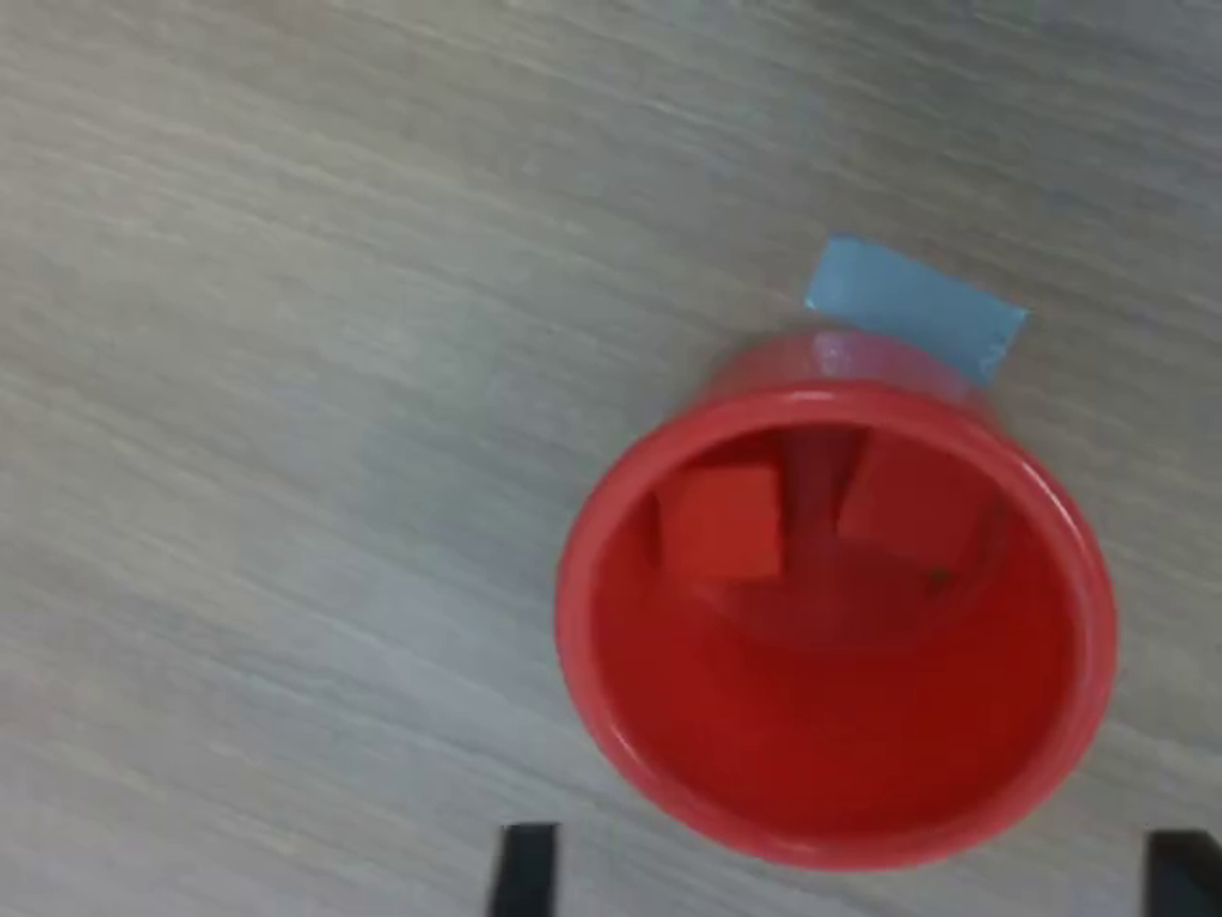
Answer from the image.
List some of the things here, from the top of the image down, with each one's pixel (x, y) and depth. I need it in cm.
- blue tape piece: [869, 287]; 25.3 cm
- red cube: [715, 522]; 24.7 cm
- red cup: [928, 654]; 25.5 cm

